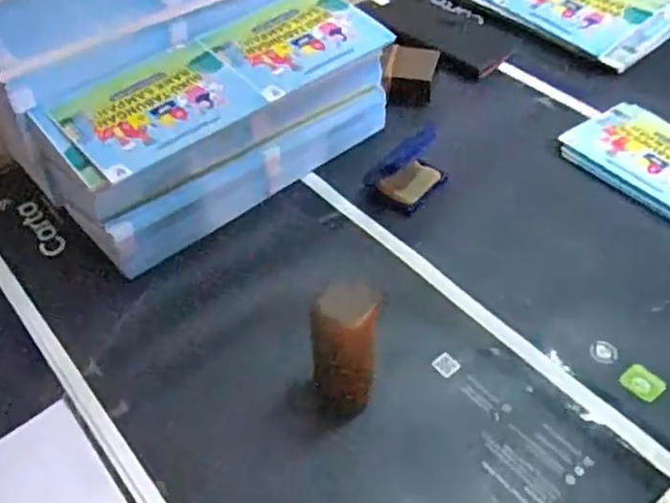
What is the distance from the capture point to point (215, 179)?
570 millimetres

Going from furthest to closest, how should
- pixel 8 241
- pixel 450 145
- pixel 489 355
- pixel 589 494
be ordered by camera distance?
1. pixel 450 145
2. pixel 8 241
3. pixel 489 355
4. pixel 589 494

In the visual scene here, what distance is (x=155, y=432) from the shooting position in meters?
0.468

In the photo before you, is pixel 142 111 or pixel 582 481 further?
pixel 142 111

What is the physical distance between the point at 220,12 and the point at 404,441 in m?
0.445

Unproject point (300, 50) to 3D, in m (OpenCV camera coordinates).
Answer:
(-0.033, -0.192, 0.624)

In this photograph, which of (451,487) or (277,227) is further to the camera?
(277,227)

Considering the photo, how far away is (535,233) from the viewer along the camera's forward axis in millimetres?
618

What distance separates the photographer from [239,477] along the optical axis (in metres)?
0.450

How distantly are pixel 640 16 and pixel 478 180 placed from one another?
32.9 centimetres

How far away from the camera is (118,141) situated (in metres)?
0.529

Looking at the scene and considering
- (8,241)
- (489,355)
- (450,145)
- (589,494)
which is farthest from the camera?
(450,145)

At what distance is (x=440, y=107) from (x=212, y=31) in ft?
0.846

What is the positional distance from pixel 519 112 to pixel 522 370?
0.330 meters

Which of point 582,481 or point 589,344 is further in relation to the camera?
point 589,344

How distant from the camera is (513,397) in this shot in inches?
19.60

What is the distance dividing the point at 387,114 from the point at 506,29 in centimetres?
24.7

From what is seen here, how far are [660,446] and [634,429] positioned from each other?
1.8cm

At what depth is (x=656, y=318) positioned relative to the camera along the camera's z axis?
21.89 inches

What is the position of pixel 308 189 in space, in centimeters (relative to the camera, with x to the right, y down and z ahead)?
(-2.7, -6.2, 65.3)

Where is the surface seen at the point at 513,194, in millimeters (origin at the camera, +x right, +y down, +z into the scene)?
(170, -55, 647)

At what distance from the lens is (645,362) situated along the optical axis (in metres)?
0.524

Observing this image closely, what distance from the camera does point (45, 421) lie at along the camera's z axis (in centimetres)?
48.5
